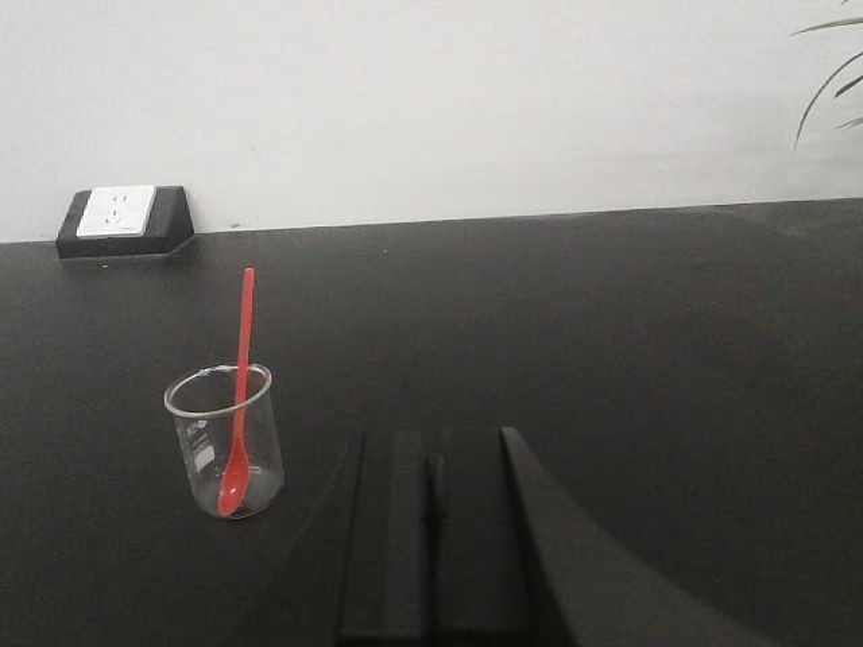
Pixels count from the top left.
> Measured side to side, is the socket at column 124, row 221 larger than 20cm?
no
> how far away is the socket at column 124, row 221 from the camera in this shot
Give it in centimetres. Reply in plain English.
In camera coordinates, the socket at column 124, row 221 has a depth of 85.4cm.
> Who's closer to the camera, the red spoon-like rod at column 242, row 384 or the black table at column 606, row 351? Reply in plain English.
Looking at the red spoon-like rod at column 242, row 384 and the black table at column 606, row 351, what sits nearer the lens is the red spoon-like rod.
